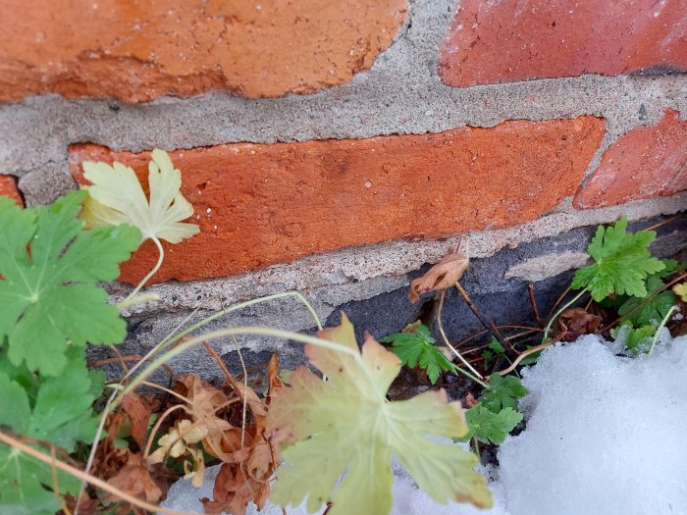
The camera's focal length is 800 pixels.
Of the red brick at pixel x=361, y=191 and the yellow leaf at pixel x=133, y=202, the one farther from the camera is the red brick.
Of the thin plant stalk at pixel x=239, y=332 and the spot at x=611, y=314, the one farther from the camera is the spot at x=611, y=314.
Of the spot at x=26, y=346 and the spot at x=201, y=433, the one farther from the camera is the spot at x=201, y=433.
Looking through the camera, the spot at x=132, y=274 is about 0.35 m away.
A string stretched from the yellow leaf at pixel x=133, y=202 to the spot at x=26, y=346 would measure 0.07 m.
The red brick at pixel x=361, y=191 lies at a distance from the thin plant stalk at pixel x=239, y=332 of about 0.11 m.
